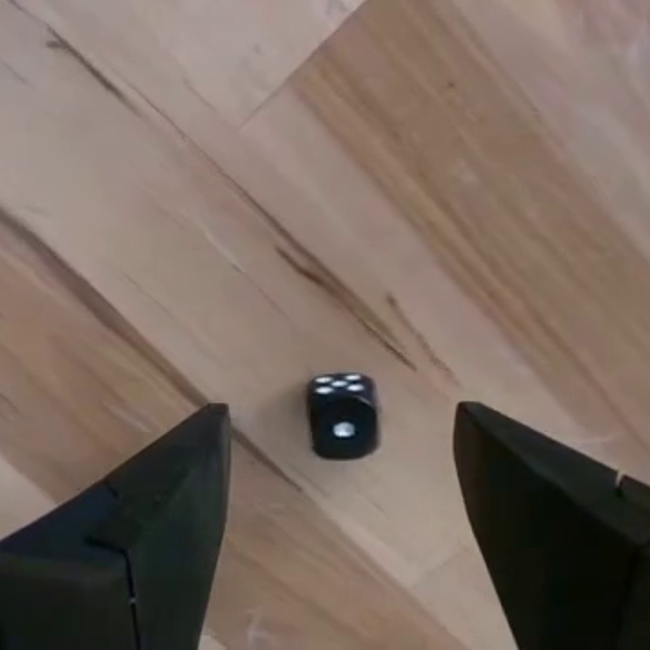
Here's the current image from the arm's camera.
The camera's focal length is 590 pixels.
Not the length, the width: how wide is the dice at 342,393? 1.4cm.
Tell me the distance from the camera to the dice at 342,393. 12.0cm.
